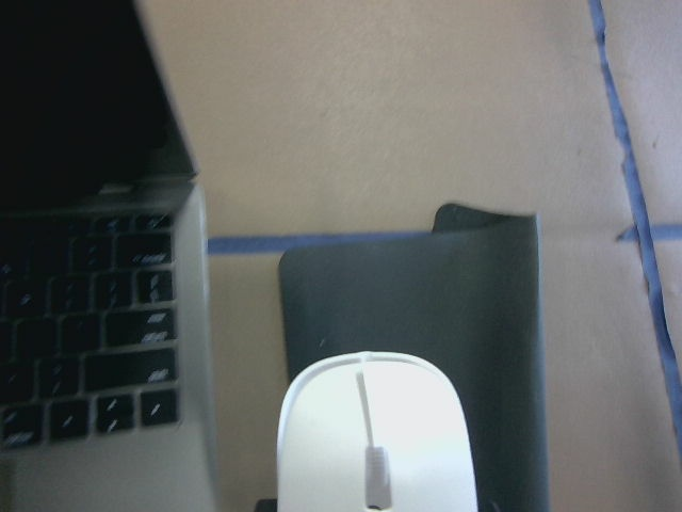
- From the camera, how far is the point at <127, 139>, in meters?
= 0.202
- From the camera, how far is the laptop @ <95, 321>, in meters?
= 0.233
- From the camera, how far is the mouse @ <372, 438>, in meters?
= 0.158
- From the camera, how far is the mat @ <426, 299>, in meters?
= 0.265
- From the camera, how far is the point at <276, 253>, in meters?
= 0.262
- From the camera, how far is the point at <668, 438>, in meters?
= 0.271
